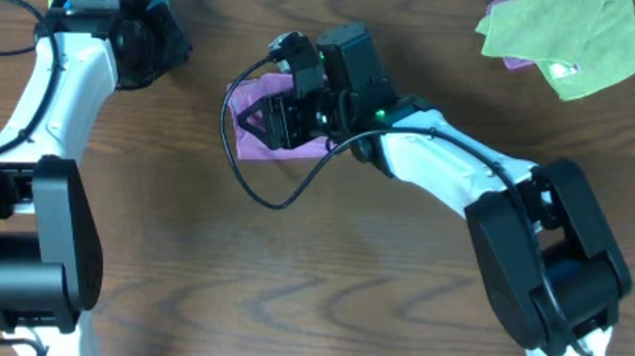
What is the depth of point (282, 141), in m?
0.815
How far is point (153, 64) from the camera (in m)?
0.815
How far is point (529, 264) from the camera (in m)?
0.512
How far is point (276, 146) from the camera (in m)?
0.836
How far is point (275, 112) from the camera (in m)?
0.808
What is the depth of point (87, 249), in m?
0.538
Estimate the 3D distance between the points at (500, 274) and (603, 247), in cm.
8.1
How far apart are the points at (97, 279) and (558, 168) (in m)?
0.376
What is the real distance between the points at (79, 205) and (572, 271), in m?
0.375
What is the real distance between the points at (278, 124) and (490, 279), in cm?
36.6
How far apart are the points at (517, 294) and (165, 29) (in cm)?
52.5
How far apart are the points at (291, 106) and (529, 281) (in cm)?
39.1
